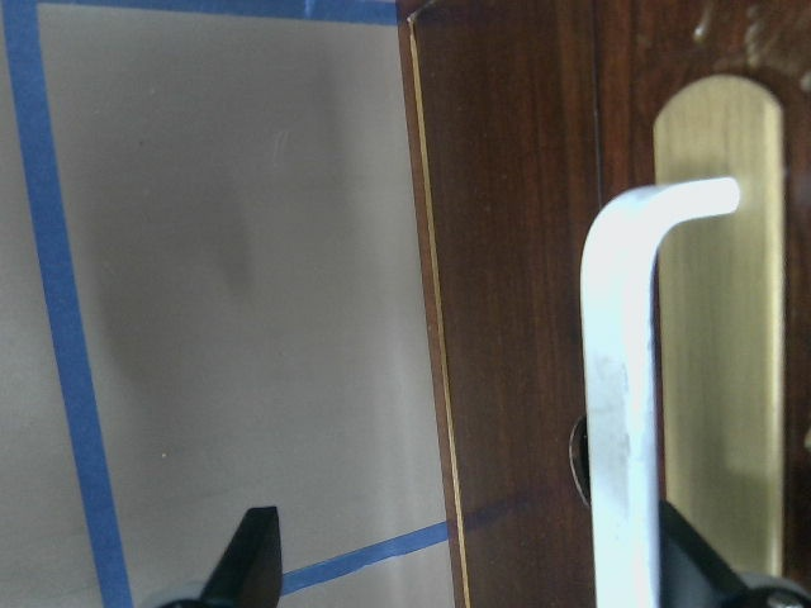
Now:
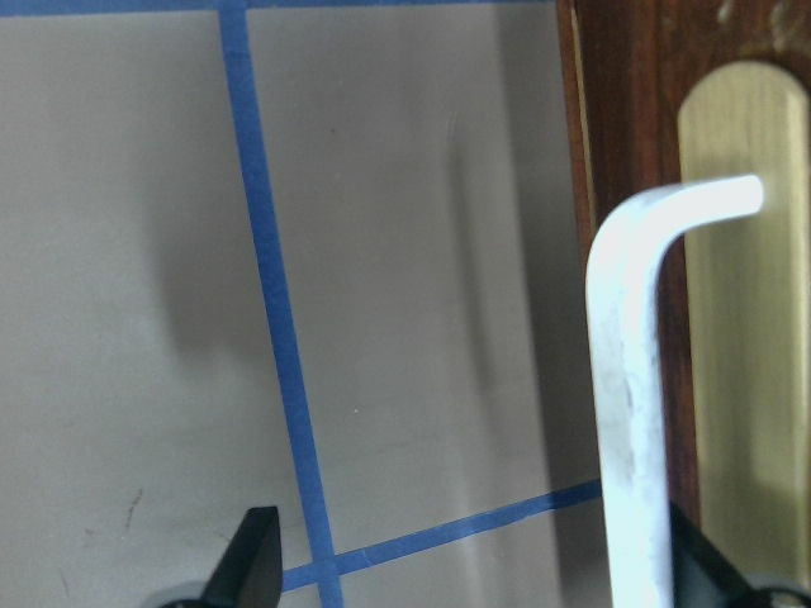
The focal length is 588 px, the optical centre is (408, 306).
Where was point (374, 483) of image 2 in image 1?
[185, 536]
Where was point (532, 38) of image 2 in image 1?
[372, 62]
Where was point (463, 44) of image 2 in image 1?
[295, 62]
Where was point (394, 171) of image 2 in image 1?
[214, 191]
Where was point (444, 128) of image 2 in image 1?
[273, 148]
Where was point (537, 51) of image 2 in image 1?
[378, 76]
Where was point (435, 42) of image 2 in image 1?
[263, 57]
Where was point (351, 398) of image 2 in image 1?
[158, 441]
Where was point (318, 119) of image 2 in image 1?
[123, 129]
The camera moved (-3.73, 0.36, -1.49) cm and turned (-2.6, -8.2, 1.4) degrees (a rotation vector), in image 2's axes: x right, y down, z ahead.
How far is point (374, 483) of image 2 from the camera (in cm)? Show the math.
In image 1: (185, 536)
Lens distortion: small
Without the rotation = (185, 536) rotated by (2.6, 8.2, -1.4) degrees = (285, 501)
Parallax in x = 285 - 374 = -89 px
Pixels from centre = 285 - 408 = -123 px
Depth = (focal length * move right - pixels from centre * move ahead) / parallax = (588 * (-3.73) - (-123) * (-1.49)) / (-89) = (-2193.24 - 183.27) / (-89) = -2376.51 / (-89) = 26.7 cm
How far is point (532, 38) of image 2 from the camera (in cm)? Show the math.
In image 1: (372, 62)
Lens distortion: small
Without the rotation = (372, 62) rotated by (2.6, 8.2, -1.4) degrees = (450, 30)
Parallax in x = 450 - 532 = -82 px
Pixels from centre = 450 - 408 = 42 px
Depth = (focal length * move right - pixels from centre * move ahead) / parallax = (588 * (-3.73) - 42 * (-1.49)) / (-82) = (-2193.24 - (-62.58)) / (-82) = -2130.66 / (-82) = 26.0 cm
